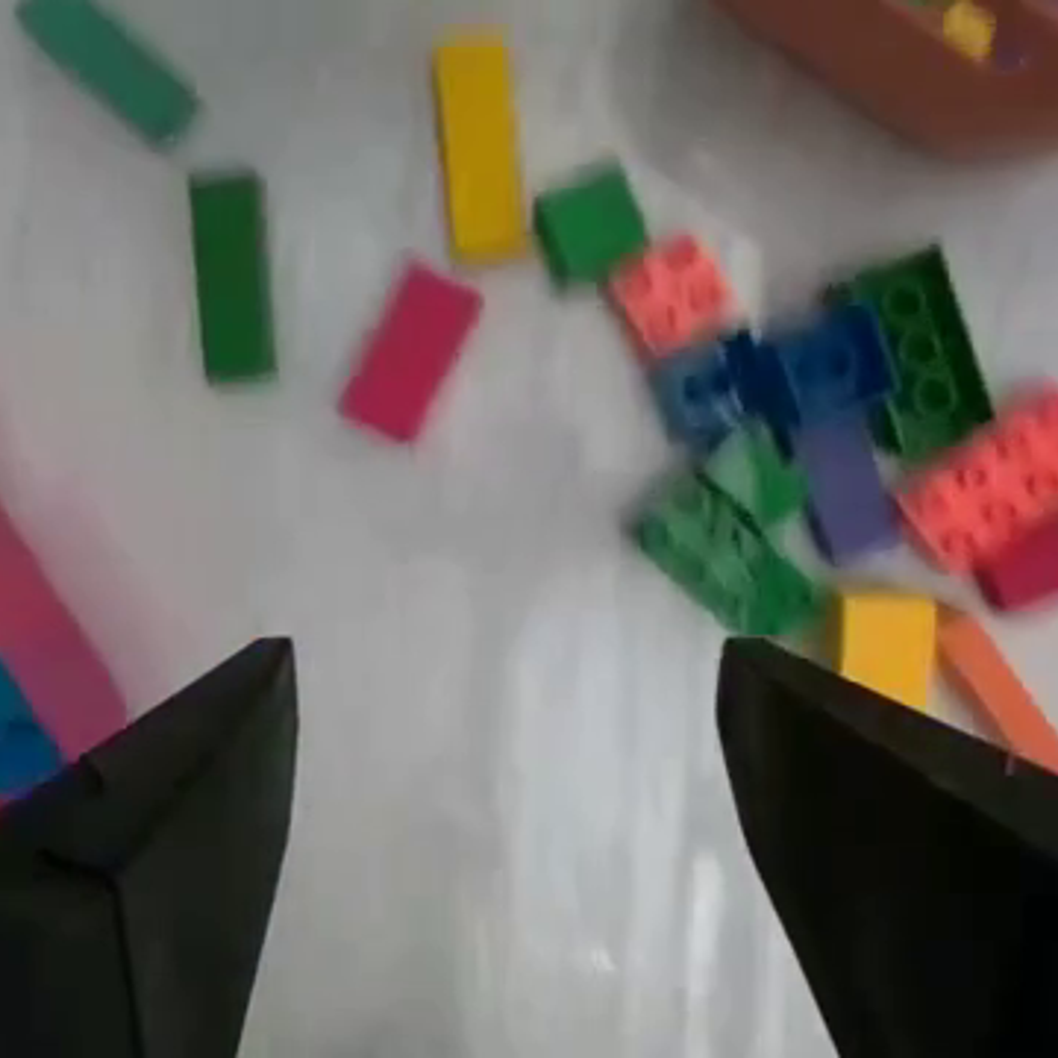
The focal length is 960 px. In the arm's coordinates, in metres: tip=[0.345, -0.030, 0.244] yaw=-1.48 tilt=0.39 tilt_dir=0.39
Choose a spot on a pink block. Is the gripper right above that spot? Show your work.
Pink block: pixel (412, 351)
Where the gripper would land: (512, 586)
Gap right in the image ≈ -0.035 m
Gap up in the image ≈ 0.082 m
Image right, in the arm's axes = (cos(yaw), sin(yaw)) = (cos(-1.48), sin(-1.48)) = (0.091, -0.996)
Image up, in the arm's axes = (-sin(yaw), cos(yaw)) = (0.996, 0.091)
Move = gap right * image right + gap up * image up = -0.035 * (0.091, -0.996) + 0.082 * (0.996, 0.091) = (0.078, 0.042) m
New position = tip + move = (0.345, -0.030) + (0.078, 0.042) = (0.423, 0.012) m
Distance to move = sqrt(0.078^2 + 0.042^2) = 0.089 m
Lined up (within 0.02 m)? 0.089 >= 0.02, so no
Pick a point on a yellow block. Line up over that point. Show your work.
Yellow block: pixel (471, 57)
Where the gripper would land: (512, 586)
Gap right in the image ≈ -0.015 m
Gap up in the image ≈ 0.181 m
Image right, in the arm's axes = (cos(yaw), sin(yaw)) = (cos(-1.48), sin(-1.48)) = (0.091, -0.996)
Image up, in the arm's axes = (-sin(yaw), cos(yaw)) = (0.996, 0.091)
Move = gap right * image right + gap up * image up = -0.015 * (0.091, -0.996) + 0.181 * (0.996, 0.091) = (0.179, 0.031) m
New position = tip + move = (0.345, -0.030) + (0.179, 0.031) = (0.524, 0.001) m
Distance to move = sqrt(0.179^2 + 0.031^2) = 0.182 m
Lined up before the move (within 0.02 m)? 0.182 >= 0.02, so no
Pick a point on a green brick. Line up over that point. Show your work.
Green brick: pixel (227, 192)
Where the gripper would land: (512, 586)
Gap right in the image ≈ -0.101 m
Gap up in the image ≈ 0.139 m
Image right, in the arm's axes = (cos(yaw), sin(yaw)) = (cos(-1.48), sin(-1.48)) = (0.091, -0.996)
Image up, in the arm's axes = (-sin(yaw), cos(yaw)) = (0.996, 0.091)
Move = gap right * image right + gap up * image up = -0.101 * (0.091, -0.996) + 0.139 * (0.996, 0.091) = (0.129, 0.113) m
New position = tip + move = (0.345, -0.030) + (0.129, 0.113) = (0.474, 0.083) m
Distance to move = sqrt(0.129^2 + 0.113^2) = 0.171 m
Lined up before the move (within 0.02 m)? 0.171 >= 0.02, so no
